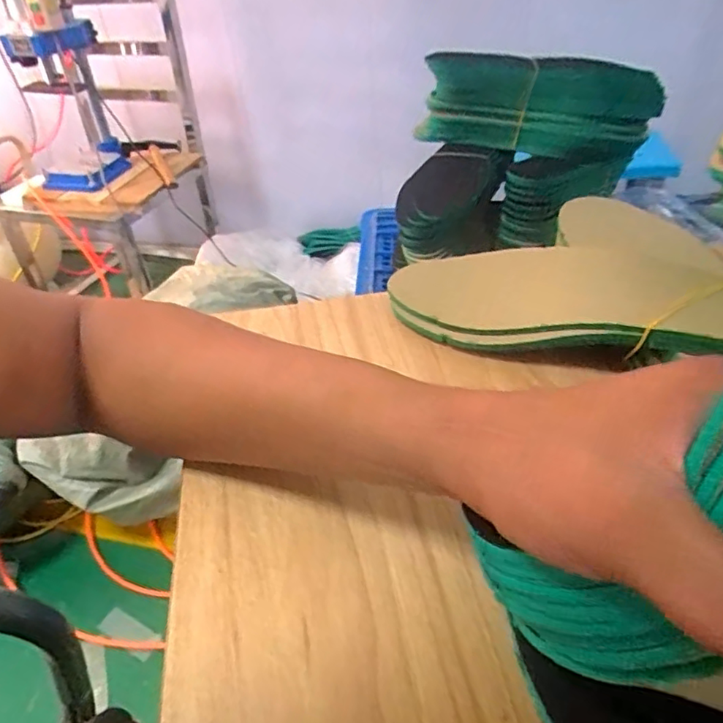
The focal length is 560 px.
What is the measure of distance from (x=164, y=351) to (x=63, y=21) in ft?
4.076

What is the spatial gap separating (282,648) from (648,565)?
0.153 m

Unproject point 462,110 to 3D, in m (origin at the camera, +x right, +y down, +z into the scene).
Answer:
(0.126, -0.314, 0.707)

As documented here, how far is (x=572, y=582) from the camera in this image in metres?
0.162

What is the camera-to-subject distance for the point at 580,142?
2.168ft

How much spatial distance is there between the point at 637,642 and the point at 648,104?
2.120 ft

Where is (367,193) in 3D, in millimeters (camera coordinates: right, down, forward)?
(15, -469, 1569)

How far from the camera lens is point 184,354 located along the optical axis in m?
0.268

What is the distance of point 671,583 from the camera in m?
0.126

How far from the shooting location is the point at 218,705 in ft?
0.686

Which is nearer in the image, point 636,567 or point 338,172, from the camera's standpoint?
point 636,567

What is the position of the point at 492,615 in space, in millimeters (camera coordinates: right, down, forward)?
(53, 103, 228)

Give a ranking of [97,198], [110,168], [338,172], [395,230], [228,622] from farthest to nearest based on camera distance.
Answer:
[338,172] → [110,168] → [97,198] → [395,230] → [228,622]

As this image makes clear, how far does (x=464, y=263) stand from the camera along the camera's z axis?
42.5 cm

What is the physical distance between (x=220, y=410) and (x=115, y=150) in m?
1.372

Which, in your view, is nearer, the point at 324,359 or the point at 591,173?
the point at 324,359

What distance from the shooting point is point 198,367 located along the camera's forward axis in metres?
0.260

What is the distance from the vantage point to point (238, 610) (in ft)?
0.781

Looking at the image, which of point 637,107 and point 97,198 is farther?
point 97,198

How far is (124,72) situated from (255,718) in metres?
1.650

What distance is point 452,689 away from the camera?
21.0 cm

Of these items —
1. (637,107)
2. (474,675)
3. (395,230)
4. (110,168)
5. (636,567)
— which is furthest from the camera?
(110,168)

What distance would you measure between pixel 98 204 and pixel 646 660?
4.410 ft
